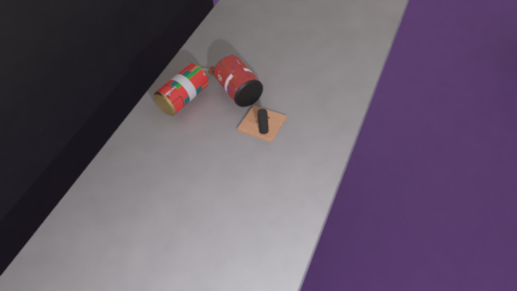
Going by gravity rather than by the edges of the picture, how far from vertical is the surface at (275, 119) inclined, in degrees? 90 deg
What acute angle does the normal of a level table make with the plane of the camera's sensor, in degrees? 50 deg
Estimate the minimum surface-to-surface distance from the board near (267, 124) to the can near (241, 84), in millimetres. 7 millimeters
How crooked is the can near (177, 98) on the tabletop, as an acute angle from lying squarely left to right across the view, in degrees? 53 deg
